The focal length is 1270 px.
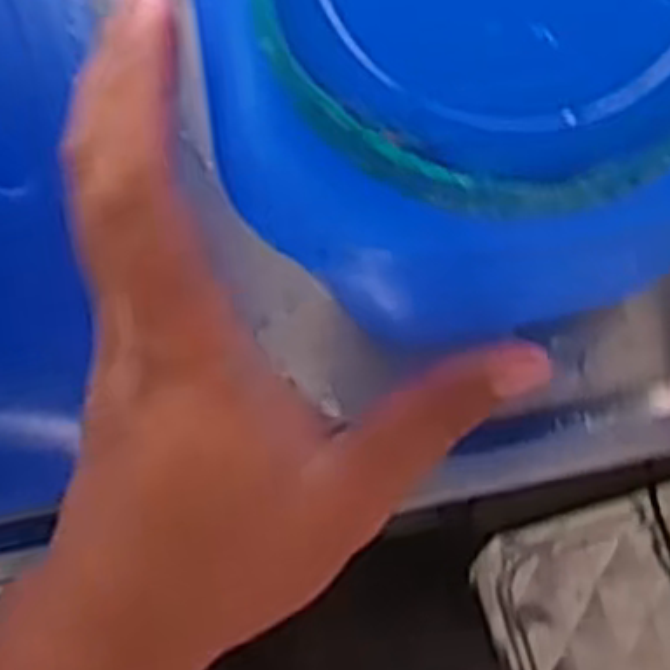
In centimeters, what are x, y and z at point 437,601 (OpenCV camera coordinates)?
(11.4, 29.3, 141.2)

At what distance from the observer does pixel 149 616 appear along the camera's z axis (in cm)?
35.0

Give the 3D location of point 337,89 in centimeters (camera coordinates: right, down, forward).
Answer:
(0.1, -5.4, 27.5)

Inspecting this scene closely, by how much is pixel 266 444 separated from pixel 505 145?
117 mm

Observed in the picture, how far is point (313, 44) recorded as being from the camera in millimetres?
277

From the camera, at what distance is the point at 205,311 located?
33.8 centimetres

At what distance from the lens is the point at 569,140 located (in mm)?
273

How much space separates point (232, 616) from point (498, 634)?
0.79 m

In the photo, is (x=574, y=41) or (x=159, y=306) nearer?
(x=574, y=41)

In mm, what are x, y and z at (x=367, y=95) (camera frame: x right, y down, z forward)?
(7, -53, 275)

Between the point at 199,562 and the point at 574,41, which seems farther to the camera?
the point at 199,562

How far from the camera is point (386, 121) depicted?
27.4 centimetres

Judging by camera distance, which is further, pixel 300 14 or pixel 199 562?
pixel 199 562

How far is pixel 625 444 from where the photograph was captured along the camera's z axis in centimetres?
70.3

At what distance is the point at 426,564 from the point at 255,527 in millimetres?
1087

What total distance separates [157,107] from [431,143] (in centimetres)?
8.6

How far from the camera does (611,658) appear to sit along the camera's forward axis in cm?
110.4

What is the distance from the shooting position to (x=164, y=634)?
35.2cm

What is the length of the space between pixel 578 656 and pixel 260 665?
0.43 meters

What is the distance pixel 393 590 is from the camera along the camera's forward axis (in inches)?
55.71

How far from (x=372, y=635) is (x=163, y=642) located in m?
1.10
